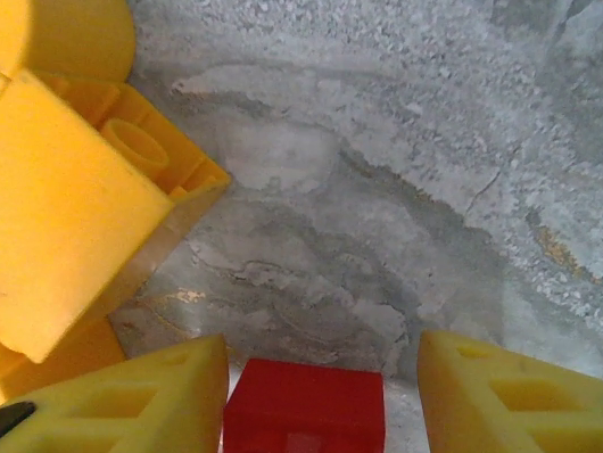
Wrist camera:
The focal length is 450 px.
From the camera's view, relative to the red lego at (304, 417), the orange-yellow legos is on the left.
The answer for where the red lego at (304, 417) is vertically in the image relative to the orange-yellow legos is down.
